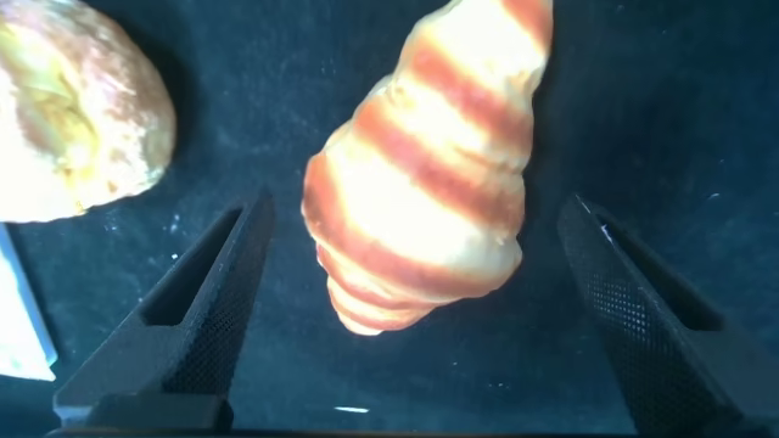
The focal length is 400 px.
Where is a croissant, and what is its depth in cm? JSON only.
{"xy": [425, 194], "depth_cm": 11.7}
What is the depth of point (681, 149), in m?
0.147
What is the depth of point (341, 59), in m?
0.142
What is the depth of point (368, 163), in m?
0.121
